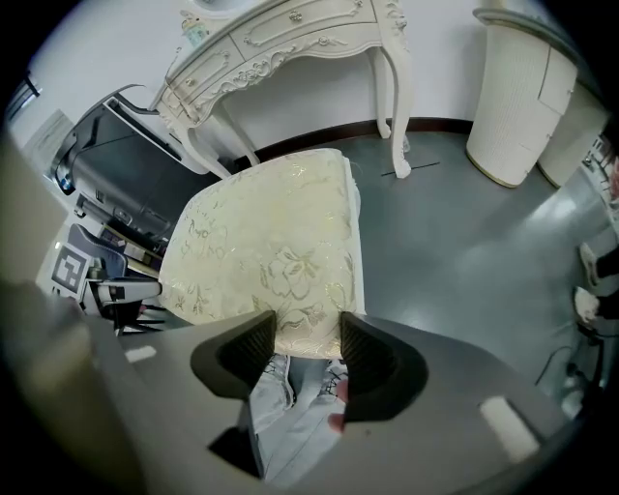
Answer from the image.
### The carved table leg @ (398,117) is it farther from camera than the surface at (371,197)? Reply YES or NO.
NO.

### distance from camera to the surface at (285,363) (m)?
0.419 m.

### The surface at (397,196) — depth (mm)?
574 mm.

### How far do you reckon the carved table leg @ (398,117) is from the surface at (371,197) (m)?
0.341 m.

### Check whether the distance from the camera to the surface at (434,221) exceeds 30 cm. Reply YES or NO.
YES.

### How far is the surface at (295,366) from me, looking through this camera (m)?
0.418 m.

